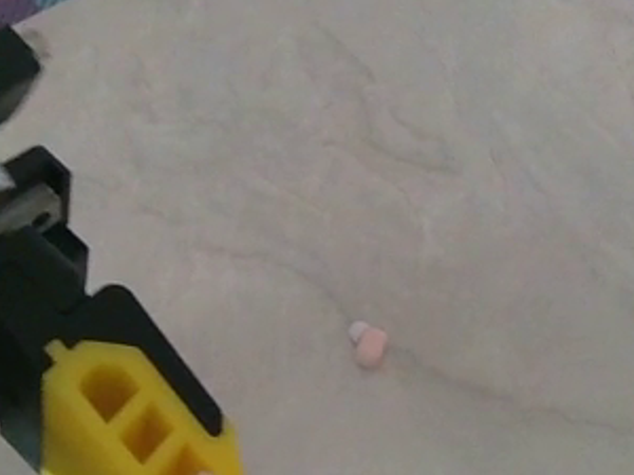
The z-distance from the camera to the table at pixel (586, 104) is 21.6 inches.
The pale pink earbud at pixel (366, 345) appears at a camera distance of 17.6 inches.
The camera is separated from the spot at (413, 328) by 18.3 inches.
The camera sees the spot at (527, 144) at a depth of 21.0 inches.
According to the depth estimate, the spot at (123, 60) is 24.2 inches from the camera.
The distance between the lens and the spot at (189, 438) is 6.5 inches.
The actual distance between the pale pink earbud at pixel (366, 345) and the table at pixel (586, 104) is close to 9.1 inches.
